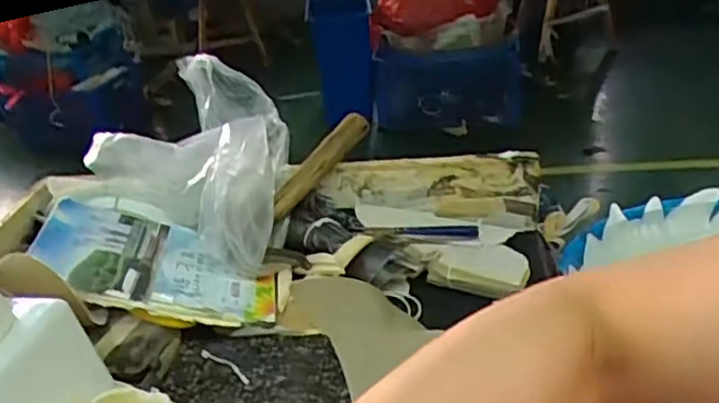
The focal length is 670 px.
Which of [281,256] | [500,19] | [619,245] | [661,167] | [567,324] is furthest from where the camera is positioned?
[500,19]

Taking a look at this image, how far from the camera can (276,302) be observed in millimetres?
598

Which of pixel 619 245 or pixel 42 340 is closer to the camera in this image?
pixel 42 340

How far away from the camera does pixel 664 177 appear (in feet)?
6.715

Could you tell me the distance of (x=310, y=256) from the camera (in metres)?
0.616

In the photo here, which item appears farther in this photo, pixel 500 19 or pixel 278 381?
pixel 500 19

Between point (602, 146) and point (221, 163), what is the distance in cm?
177.5

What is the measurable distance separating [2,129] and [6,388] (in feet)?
7.966

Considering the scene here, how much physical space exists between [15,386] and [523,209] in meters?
0.475

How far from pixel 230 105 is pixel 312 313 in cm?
24.4

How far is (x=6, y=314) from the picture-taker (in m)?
0.443

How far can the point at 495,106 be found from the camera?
97.26 inches

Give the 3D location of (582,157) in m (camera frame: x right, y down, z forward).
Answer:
(0.684, -0.136, 2.049)

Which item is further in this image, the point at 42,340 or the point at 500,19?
the point at 500,19

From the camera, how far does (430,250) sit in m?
0.633

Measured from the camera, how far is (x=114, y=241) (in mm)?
602

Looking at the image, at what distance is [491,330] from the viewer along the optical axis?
284 millimetres

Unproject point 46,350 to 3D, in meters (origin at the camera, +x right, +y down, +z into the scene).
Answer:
(-0.207, 0.099, 0.443)

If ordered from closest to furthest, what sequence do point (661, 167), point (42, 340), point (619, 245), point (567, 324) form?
point (567, 324), point (42, 340), point (619, 245), point (661, 167)

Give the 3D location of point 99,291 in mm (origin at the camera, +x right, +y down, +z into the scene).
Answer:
(-207, 72, 531)

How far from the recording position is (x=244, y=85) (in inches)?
26.85

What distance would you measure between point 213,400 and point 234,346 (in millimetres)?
58

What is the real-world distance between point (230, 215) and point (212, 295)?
7.8 centimetres
